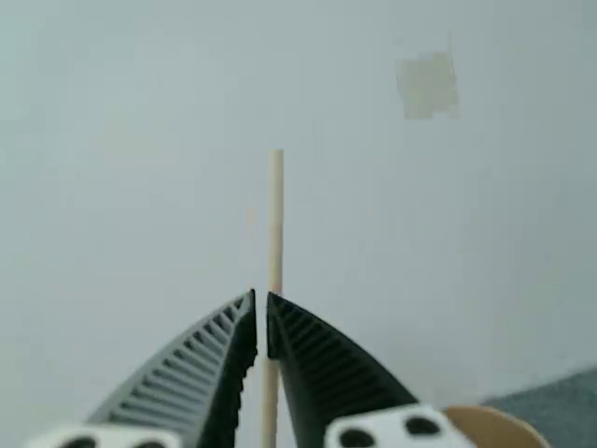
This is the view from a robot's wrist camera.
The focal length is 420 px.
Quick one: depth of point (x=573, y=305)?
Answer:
46.6 centimeters
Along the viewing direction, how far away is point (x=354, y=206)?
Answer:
40.0 centimeters
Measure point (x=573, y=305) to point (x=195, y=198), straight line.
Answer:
42.0 centimeters
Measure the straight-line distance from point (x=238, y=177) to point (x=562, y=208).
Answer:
33.2 centimeters
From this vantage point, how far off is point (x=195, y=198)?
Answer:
37.5 centimeters
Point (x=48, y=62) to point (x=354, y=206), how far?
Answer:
28.0 centimeters
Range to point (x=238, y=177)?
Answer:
37.6 centimeters
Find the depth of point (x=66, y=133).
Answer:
34.4 centimeters
